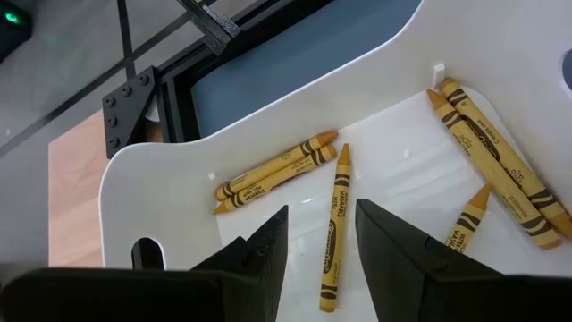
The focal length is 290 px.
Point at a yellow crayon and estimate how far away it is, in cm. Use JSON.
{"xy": [537, 227], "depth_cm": 12.5}
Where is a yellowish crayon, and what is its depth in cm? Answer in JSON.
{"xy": [324, 155], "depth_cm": 17.2}
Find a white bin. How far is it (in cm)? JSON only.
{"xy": [499, 41], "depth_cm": 11.5}
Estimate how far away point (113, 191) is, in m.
0.14
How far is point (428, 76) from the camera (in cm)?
15.1
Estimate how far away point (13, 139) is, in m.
1.99
